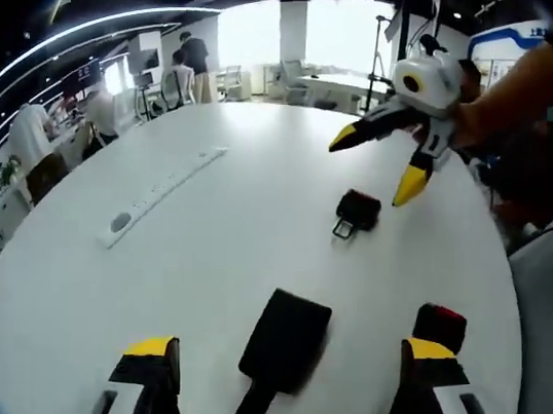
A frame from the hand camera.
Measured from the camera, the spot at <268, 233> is 25 centimeters away.
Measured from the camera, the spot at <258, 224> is 26 centimeters away.
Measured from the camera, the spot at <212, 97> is 294 centimeters away.
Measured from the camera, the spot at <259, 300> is 18 centimeters away.
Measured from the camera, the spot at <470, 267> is 19 centimeters away.
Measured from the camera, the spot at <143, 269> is 21 centimeters away.
